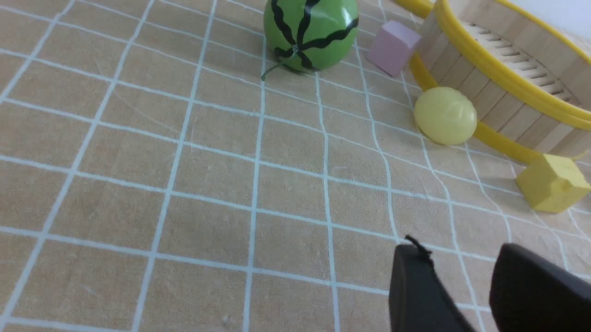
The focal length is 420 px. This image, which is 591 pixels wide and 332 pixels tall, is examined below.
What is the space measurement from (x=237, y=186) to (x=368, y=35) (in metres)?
0.279

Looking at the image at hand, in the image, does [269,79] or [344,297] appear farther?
[269,79]

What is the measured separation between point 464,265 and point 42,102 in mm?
265

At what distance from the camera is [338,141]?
0.302 m

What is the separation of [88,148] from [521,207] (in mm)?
317

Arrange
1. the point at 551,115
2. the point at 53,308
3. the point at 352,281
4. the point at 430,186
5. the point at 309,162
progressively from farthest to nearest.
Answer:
the point at 551,115
the point at 430,186
the point at 309,162
the point at 352,281
the point at 53,308

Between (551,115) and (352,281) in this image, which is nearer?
(352,281)

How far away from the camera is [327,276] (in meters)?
0.221

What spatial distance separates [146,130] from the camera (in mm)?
239

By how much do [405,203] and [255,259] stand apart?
0.123 meters

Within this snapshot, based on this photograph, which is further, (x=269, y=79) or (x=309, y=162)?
(x=269, y=79)

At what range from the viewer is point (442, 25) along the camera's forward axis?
394mm

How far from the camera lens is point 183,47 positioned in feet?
0.999

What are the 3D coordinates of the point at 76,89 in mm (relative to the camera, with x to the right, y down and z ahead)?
(-126, -47, 239)

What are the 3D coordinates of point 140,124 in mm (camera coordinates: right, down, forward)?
(-90, -27, 240)

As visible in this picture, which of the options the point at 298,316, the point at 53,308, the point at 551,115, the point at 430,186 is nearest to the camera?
the point at 53,308

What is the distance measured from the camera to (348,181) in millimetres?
278

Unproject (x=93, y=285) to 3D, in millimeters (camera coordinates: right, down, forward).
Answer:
(-84, 47, 173)

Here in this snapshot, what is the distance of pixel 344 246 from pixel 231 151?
88 mm

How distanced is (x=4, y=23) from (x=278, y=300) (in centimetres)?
23.1

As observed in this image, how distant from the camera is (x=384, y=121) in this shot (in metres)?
0.346

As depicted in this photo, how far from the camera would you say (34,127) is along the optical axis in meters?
0.211

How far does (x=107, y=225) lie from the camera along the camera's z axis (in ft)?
0.632
